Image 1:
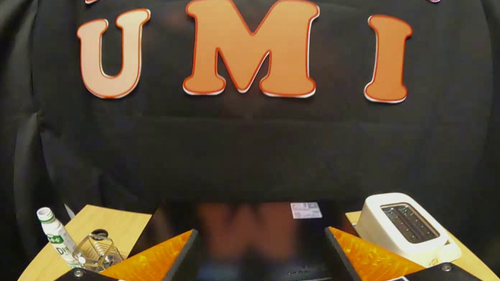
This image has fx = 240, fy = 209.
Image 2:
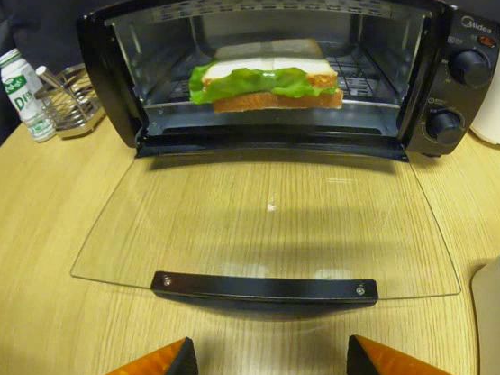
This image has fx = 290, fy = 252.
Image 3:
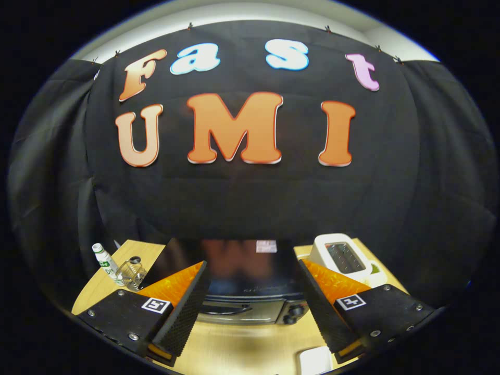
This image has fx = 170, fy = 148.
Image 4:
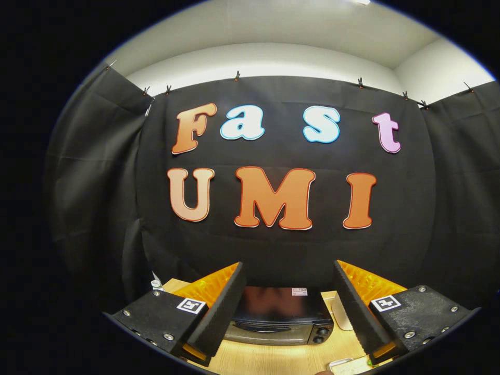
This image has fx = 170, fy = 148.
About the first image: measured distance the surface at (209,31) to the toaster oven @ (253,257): 57 centimetres
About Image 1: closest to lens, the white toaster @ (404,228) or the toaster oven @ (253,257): The toaster oven
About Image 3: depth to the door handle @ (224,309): 21 centimetres
